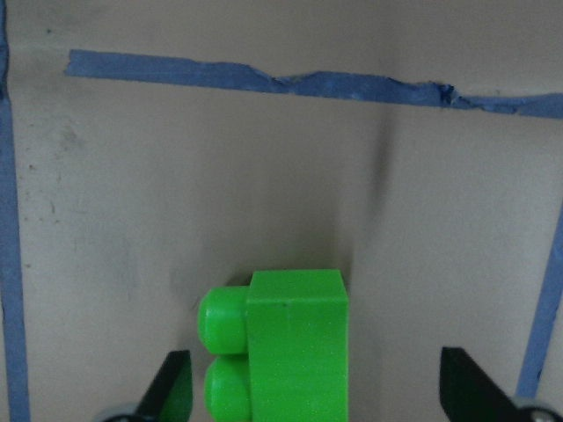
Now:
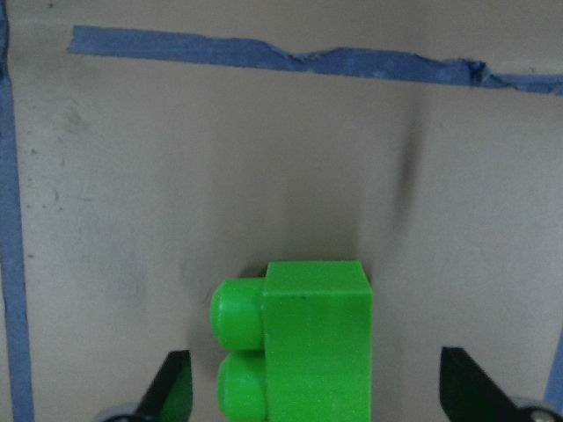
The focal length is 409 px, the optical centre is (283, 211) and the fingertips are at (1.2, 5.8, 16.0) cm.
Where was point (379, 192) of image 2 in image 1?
[356, 206]
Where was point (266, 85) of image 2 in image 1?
[250, 106]
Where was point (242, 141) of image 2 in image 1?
[228, 157]
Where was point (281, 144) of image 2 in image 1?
[265, 160]
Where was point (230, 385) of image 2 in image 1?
[217, 388]
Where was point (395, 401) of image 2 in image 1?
[374, 401]
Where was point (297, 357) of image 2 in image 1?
[279, 360]
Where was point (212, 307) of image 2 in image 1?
[199, 314]
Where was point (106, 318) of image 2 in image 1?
[99, 324]
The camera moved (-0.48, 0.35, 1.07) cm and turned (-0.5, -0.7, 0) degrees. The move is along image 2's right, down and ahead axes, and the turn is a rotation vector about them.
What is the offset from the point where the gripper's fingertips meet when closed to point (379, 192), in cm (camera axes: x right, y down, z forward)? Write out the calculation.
In image 1: (356, 206)
Lens distortion: small
Corrected for the turn = (356, 206) rotated by (0.5, 0.7, 0) degrees = (361, 202)
Parallax in x = 361 - 379 = -18 px
Pixels from centre = 361 - 283 = 78 px
Depth = (focal length · move right - pixels from centre · move ahead) / parallax = (409 · (-0.48) - 78 · 1.07) / (-18) = (-196.32 - 83.46) / (-18) = -279.78 / (-18) = 15.5 cm
Right of the camera = (x - centre x) · depth / focal length = (379 - 283) · 15.5 / 409 = 3.6 cm
Down from the camera = (y - centre y) · depth / focal length = (192 - 211) · 15.5 / 409 = -0.7 cm
Offset = (right, down, depth) - fingertips = (3.6, -0.7, 15.5) - (1.2, 5.8, 16.0) = (2.4, -6.5, -0.5) cm
Between the fingers? no
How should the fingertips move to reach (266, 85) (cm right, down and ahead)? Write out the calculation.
In image 1: (250, 106)
Lens distortion: small
Corrected for the turn = (250, 106) rotated by (0.5, 0.7, 0) degrees = (255, 102)
Parallax in y = 102 - 85 = 17 px
Pixels from centre = 102 - 211 = -109 px
Depth = (focal length · move down - pixels from centre · move ahead) / parallax = (409 · 0.35 - (-109) · 1.07) / 17 = (143.15 - (-116.63)) / 17 = 259.78 / 17 = 15.3 cm
Right of the camera = (x - centre x) · depth / focal length = (266 - 283) · 15.3 / 409 = -0.6 cm
Down from the camera = (y - centre y) · depth / focal length = (85 - 211) · 15.3 / 409 = -4.7 cm
Offset = (right, down, depth) - fingertips = (-0.6, -4.7, 15.3) - (1.2, 5.8, 16.0) = (-1.8, -10.5, -0.7) cm
Between the fingers? no
